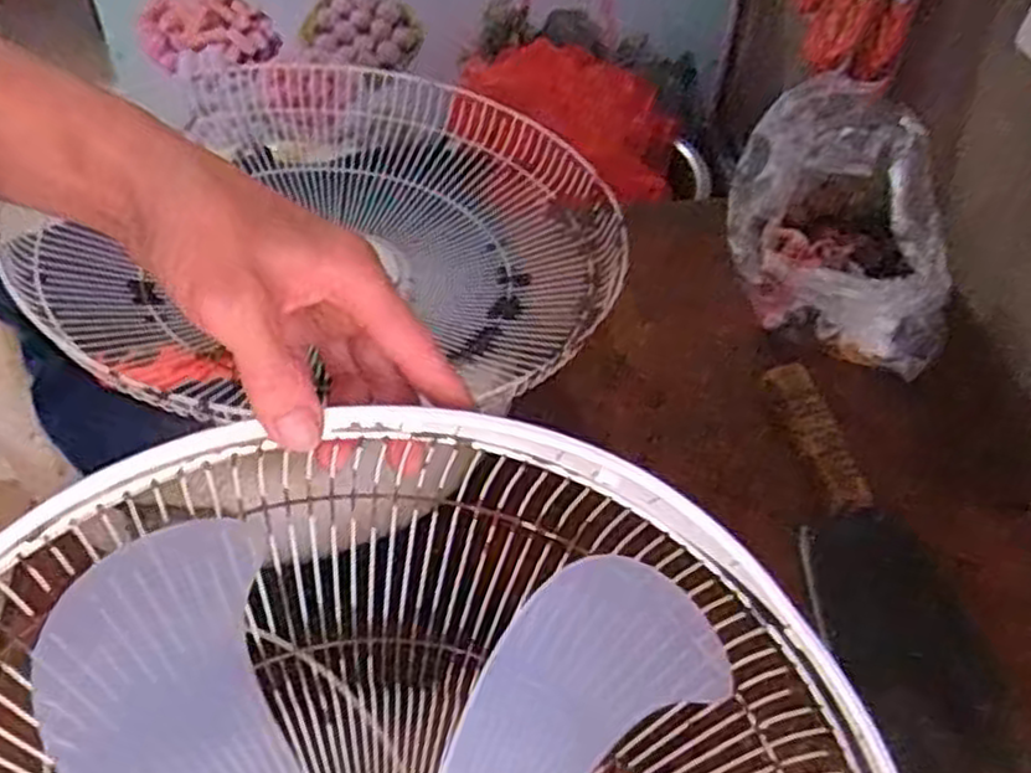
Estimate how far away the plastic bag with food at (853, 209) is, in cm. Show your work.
Opposite edges: (838, 74), (840, 357)
Actual size ≈ 26.1 cm
Size in the image = √((840 - 838)² + (357 - 74)²) = 283 px
Focal length ≈ 910 px
Depth = focal length × actual size / size in the image = 910 × 26.1 / 283 = 83.9 cm
